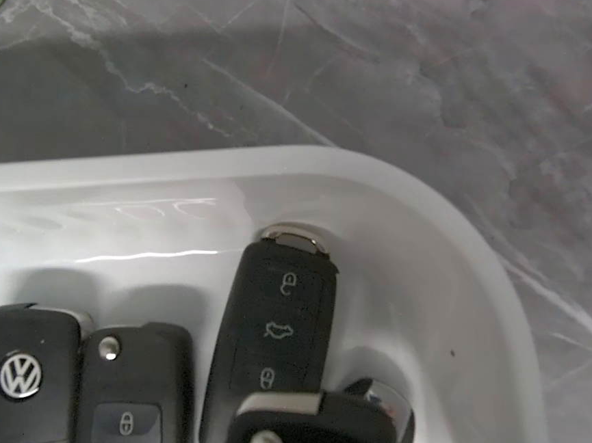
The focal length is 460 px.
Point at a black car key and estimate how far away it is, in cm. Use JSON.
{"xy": [273, 340], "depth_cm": 13.5}
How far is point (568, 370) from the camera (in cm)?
16.0
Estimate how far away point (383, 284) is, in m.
0.158
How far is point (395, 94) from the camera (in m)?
0.166
